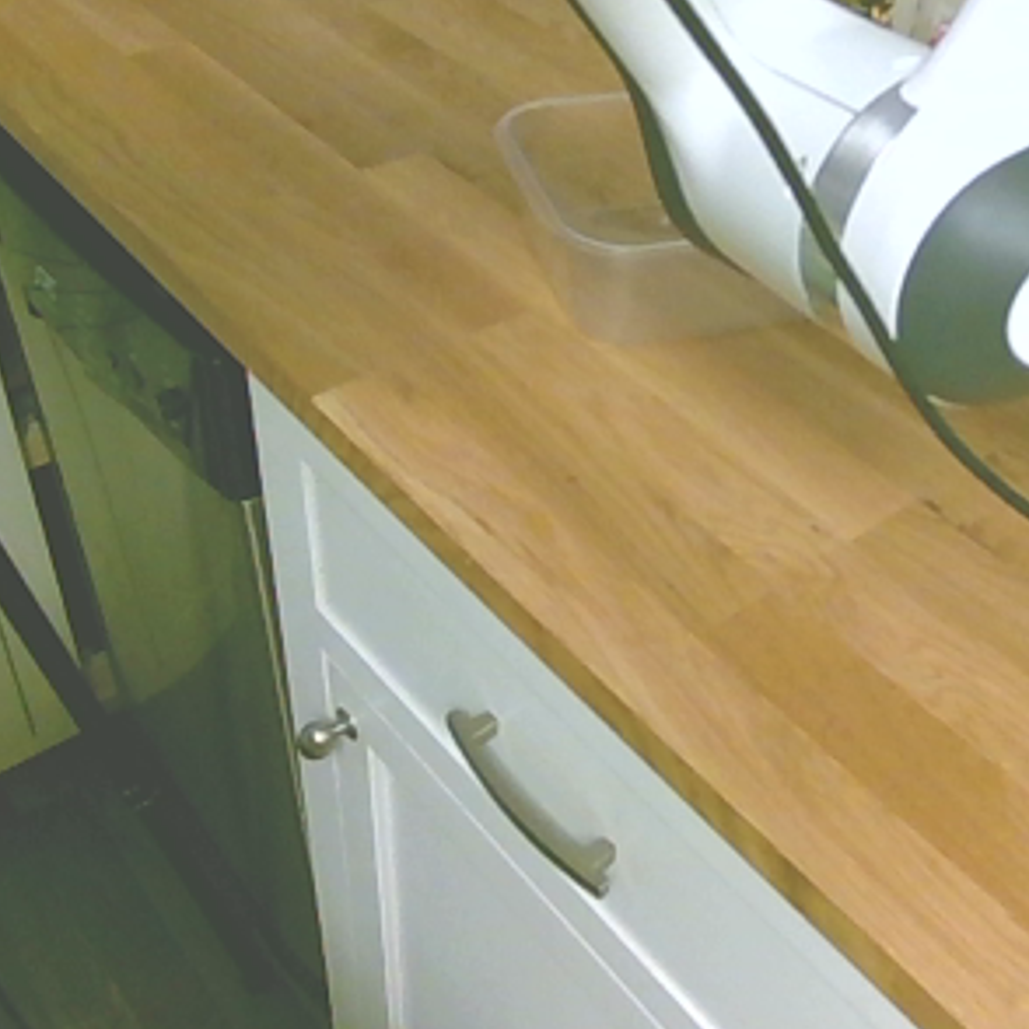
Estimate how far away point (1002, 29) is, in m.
0.382
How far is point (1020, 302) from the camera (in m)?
0.385
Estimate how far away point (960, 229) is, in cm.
37.2
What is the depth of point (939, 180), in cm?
37.5
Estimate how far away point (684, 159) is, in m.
0.464
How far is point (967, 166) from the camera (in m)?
0.374
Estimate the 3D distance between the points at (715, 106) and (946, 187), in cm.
10.4
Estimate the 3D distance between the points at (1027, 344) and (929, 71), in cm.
8.2
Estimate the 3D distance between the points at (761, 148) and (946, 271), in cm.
8.4
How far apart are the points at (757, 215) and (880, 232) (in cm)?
6.1
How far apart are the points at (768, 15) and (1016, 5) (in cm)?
9.6
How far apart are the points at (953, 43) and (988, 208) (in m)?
0.053
